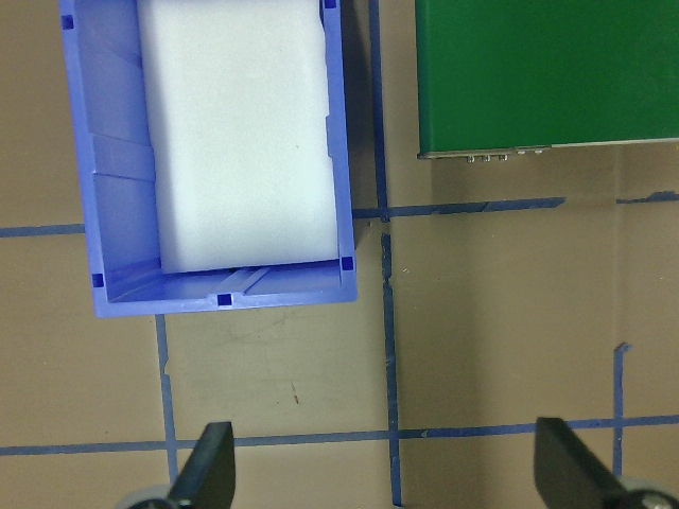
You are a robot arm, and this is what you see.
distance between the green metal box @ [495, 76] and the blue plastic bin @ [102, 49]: 32.5 centimeters
